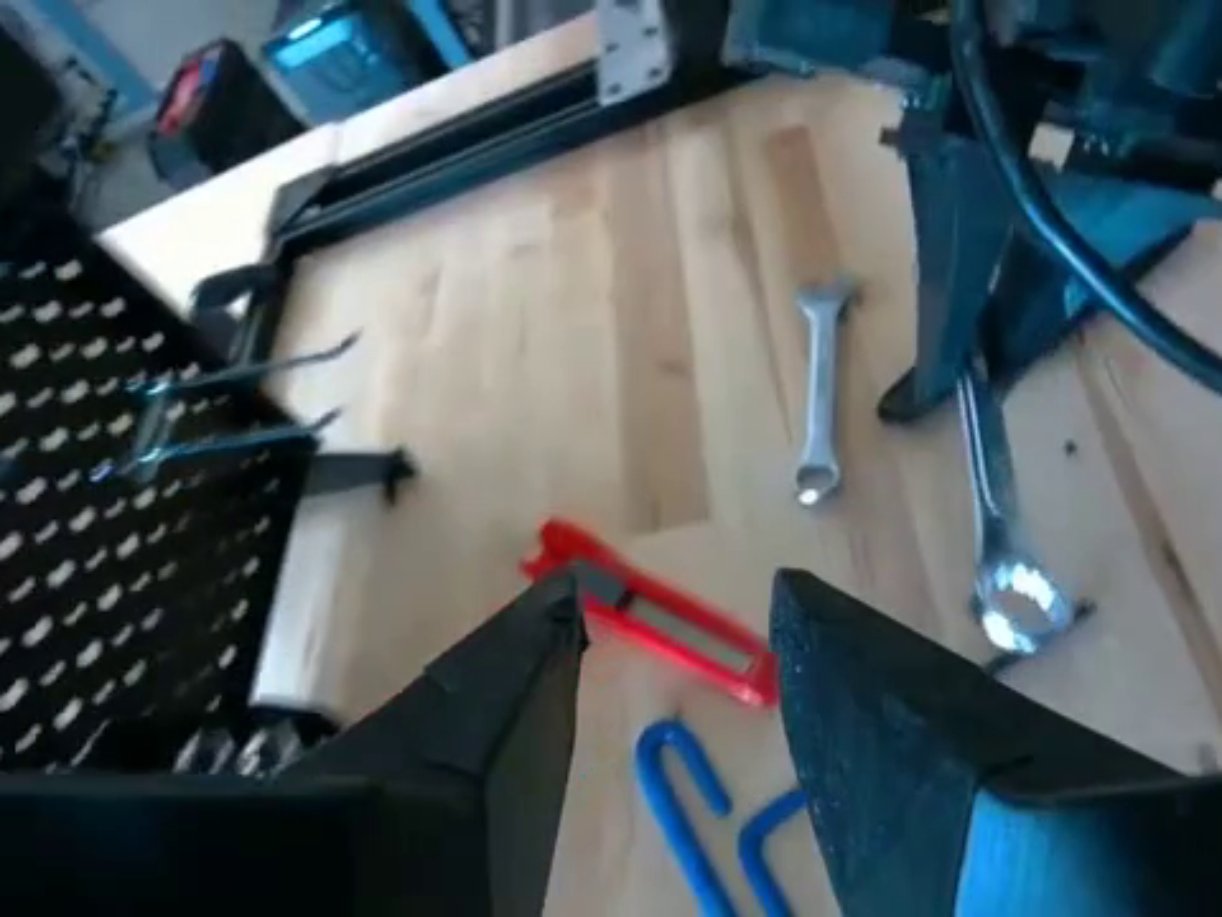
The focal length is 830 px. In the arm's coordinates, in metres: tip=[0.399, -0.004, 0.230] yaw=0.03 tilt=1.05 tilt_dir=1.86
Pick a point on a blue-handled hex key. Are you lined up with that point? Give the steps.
Blue-handled hex key: pixel (653, 770)
Going straight down, the gripper lands at: (926, 897)
Error right in the picture ~ -0.096 m
Error up in the picture ~ 0.053 m
Picture right, in the arm's axes = (cos(yaw), sin(yaw)) = (cos(0.03), sin(0.03)) = (1.000, 0.030)
Picture up, in the arm's axes = (-sin(yaw), cos(yaw)) = (-0.030, 1.000)
Move = error right * picture right + error up * picture up = -0.096 * (1.000, 0.030) + 0.053 * (-0.030, 1.000) = (-0.098, 0.050) m
Goal = tip + move = (0.399, -0.004) + (-0.098, 0.050) = (0.301, 0.046) m
Length of the move = sqrt((-0.098)**2 + 0.050**2) = 0.110 m
Lined up (within 0.02 m)? 0.110 >= 0.02, so no
